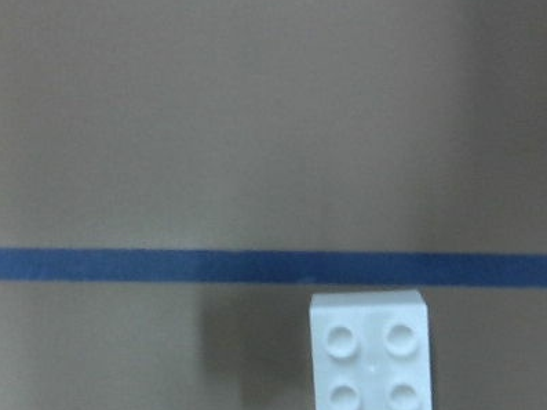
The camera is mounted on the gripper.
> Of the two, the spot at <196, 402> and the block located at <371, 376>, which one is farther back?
the spot at <196, 402>
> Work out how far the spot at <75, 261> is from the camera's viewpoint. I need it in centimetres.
roughly 20.5 centimeters
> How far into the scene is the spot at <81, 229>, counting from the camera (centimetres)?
roughly 20.4 centimeters
